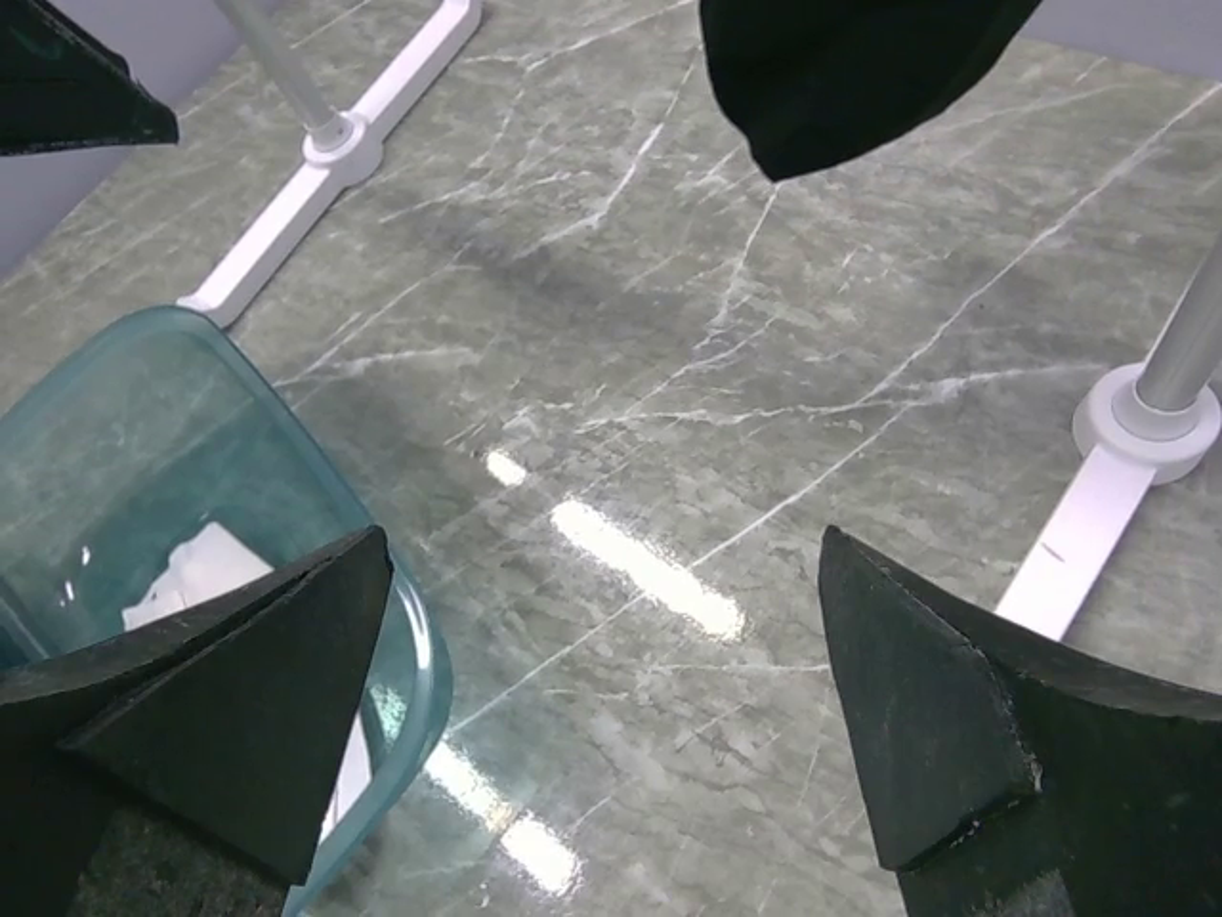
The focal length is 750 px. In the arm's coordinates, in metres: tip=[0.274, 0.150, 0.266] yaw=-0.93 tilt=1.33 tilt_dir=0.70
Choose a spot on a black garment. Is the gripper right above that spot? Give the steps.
Black garment: at (825, 81)
Going straight down, the gripper lands at: (741, 711)
Offset right in the image ≈ 0.065 m
Offset up in the image ≈ 0.206 m
Image right, in the arm's axes = (cos(yaw), sin(yaw)) = (cos(-0.93), sin(-0.93)) = (0.598, -0.802)
Image up, in the arm's axes = (-sin(yaw), cos(yaw)) = (0.802, 0.598)
Move = offset right × image right + offset up × image up = 0.065 × (0.598, -0.802) + 0.206 × (0.802, 0.598) = (0.204, 0.071) m
Target = tip + move = (0.274, 0.150) + (0.204, 0.071) = (0.478, 0.221) m
Distance to move = √(0.204² + 0.071²) = 0.216 m
Lined up (within 0.02 m)? 0.216 ≥ 0.02, so no
